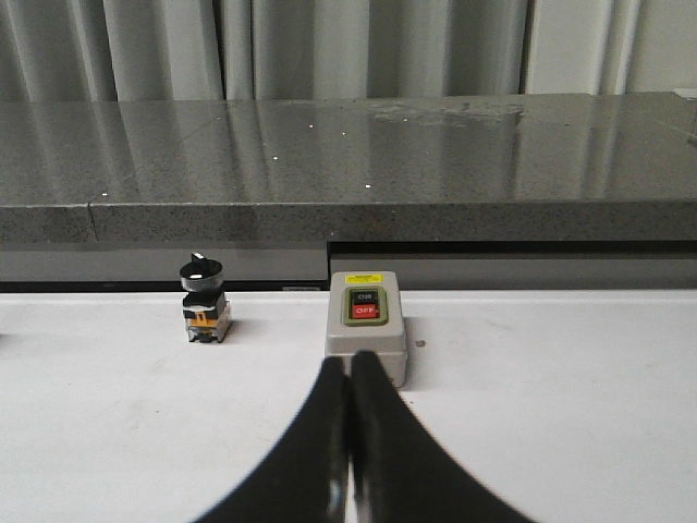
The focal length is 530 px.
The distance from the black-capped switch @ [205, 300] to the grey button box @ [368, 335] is 14.8 centimeters.
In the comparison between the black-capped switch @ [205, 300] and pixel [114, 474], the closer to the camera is pixel [114, 474].
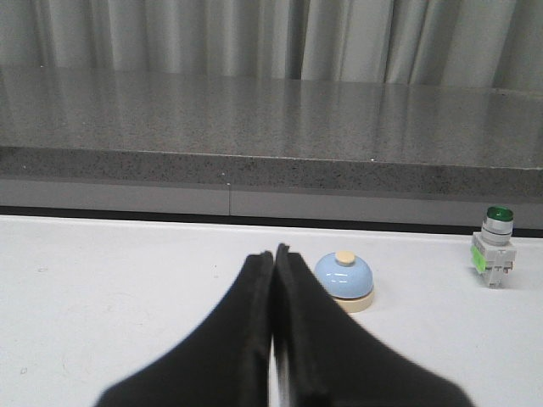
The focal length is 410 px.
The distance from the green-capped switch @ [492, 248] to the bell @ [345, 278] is 15.6 centimeters.
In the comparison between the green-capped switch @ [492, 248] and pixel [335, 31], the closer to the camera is the green-capped switch @ [492, 248].
